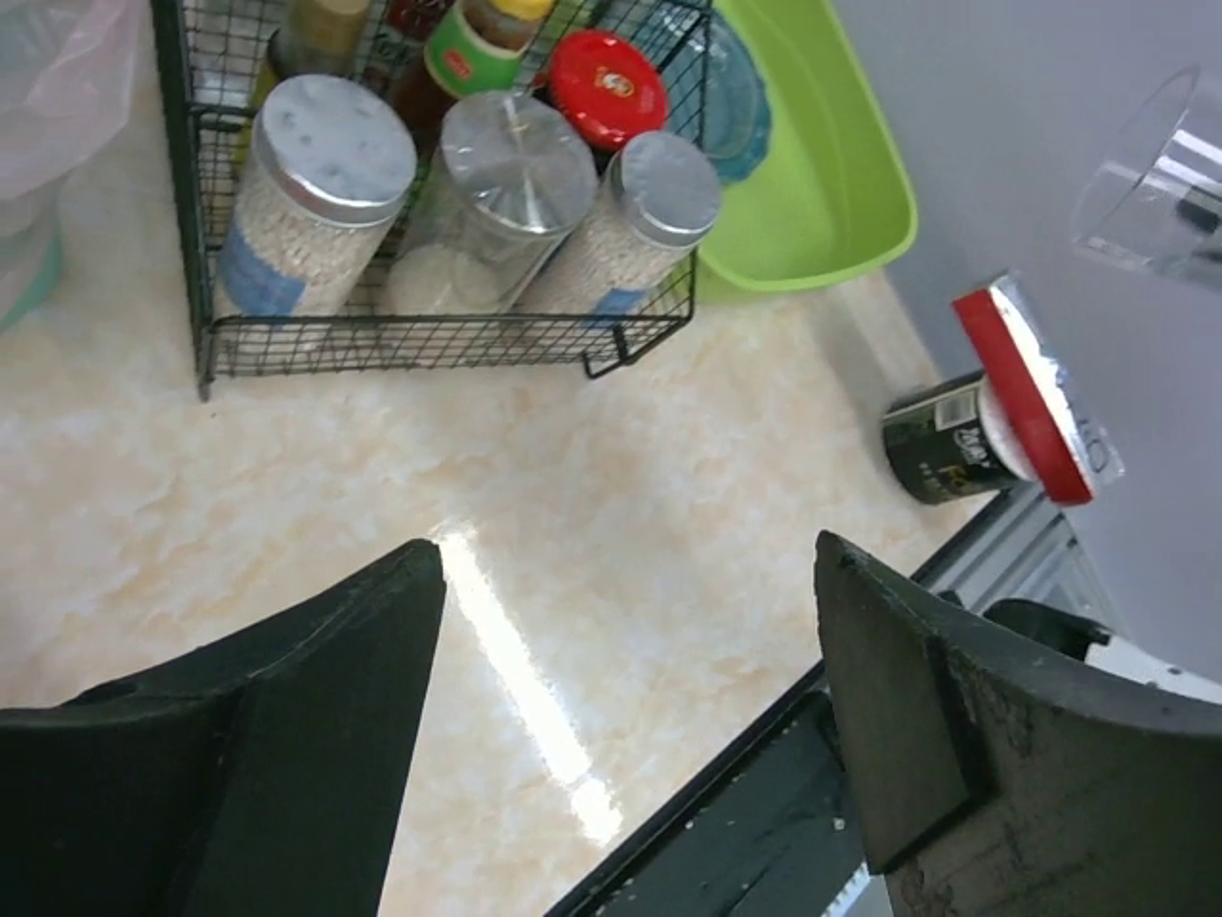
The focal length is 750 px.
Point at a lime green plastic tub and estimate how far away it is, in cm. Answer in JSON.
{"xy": [825, 211], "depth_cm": 69.8}
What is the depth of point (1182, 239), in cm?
28.7
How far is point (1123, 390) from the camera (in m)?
0.68
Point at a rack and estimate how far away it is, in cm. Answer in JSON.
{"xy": [210, 39], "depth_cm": 44.7}
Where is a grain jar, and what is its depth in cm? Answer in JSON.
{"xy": [659, 195], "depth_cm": 35.3}
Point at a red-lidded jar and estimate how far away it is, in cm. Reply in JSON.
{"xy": [604, 85], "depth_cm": 37.5}
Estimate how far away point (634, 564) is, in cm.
51.4
